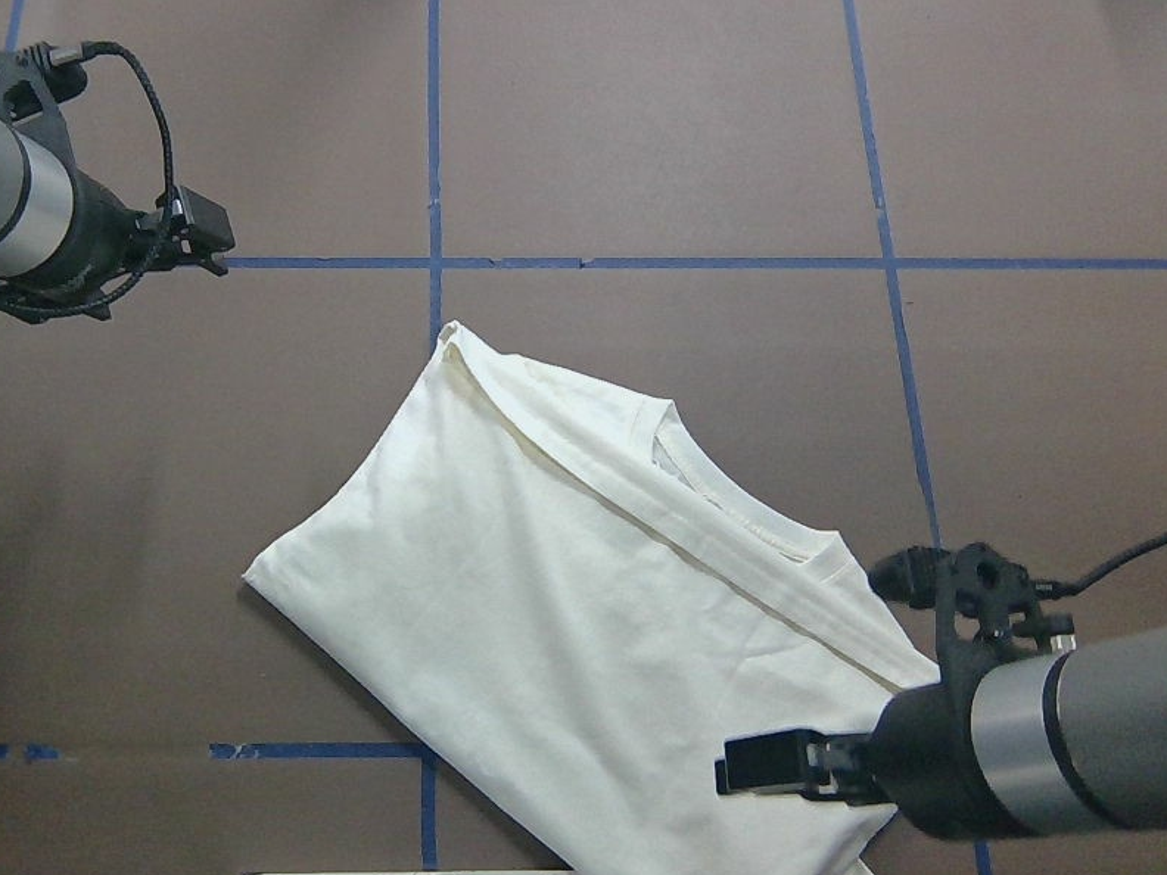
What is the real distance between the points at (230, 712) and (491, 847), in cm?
21.3
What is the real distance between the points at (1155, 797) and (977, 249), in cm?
62.1
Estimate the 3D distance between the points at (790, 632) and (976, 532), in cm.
17.9
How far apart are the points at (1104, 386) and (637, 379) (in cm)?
39.1
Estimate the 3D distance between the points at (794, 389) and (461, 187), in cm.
33.8
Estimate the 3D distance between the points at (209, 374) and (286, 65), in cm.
31.8
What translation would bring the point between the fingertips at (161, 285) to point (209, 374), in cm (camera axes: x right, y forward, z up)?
0.3, 13.1, -6.2
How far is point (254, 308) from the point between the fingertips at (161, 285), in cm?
16.4
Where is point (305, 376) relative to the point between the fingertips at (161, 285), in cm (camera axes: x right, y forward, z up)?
8.2, 13.2, -6.3
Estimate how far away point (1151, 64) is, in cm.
98.1
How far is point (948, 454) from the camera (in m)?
0.84
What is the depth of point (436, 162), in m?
0.94
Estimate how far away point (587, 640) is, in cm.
77.3
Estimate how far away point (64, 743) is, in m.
0.76
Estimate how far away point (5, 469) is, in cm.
82.6
